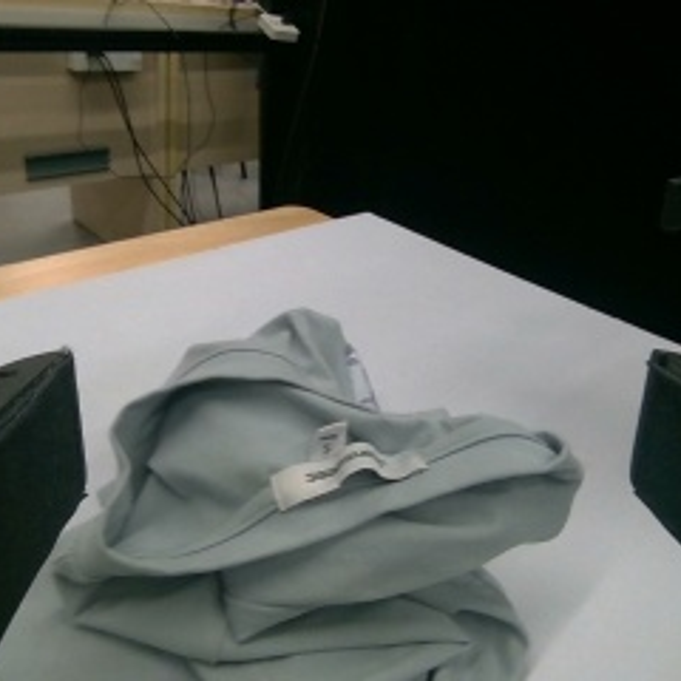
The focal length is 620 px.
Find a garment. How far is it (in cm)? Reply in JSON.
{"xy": [288, 546], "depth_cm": 19.2}
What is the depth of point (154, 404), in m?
0.233
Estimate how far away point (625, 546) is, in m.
0.280
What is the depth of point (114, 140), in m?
1.501
